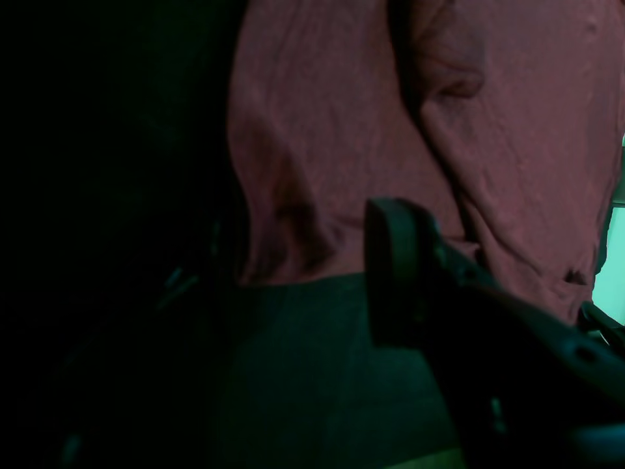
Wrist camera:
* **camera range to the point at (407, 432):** 207 mm
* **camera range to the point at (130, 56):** 85 mm
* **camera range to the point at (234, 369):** 130 mm
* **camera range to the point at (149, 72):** 88 mm
